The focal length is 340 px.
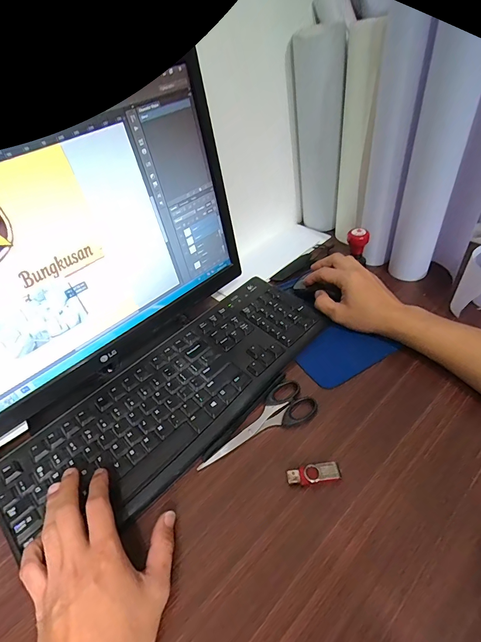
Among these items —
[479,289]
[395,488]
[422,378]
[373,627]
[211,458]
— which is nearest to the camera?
[373,627]

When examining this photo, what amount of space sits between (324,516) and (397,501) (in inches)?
2.90

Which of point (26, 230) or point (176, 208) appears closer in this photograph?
point (26, 230)

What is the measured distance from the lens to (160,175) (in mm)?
358

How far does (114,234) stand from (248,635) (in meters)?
0.37

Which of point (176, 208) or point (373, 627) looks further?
point (176, 208)

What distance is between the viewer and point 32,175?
0.28m

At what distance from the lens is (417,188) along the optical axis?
1.561 feet

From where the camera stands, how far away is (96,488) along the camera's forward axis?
0.31 metres

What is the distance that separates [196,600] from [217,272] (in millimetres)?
354

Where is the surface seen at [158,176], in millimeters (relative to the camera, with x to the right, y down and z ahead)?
(-86, -153, 356)

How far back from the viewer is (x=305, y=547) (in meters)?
0.31

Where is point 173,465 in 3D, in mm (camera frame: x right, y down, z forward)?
(-73, 158, 370)

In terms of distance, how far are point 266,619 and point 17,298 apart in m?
0.35

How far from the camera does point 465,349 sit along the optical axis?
0.39m

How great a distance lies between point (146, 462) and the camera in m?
0.37

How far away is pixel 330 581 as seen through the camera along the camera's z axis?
11.48 inches

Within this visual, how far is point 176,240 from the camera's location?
0.40 meters

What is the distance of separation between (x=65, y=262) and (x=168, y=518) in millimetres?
267

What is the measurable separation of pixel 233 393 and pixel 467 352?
27.6 cm

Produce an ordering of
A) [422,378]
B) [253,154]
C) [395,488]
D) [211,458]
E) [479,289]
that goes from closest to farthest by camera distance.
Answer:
[395,488] < [211,458] < [422,378] < [479,289] < [253,154]

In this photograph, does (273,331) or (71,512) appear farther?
(273,331)

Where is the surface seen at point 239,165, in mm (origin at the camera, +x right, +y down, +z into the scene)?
(-1, -308, 668)
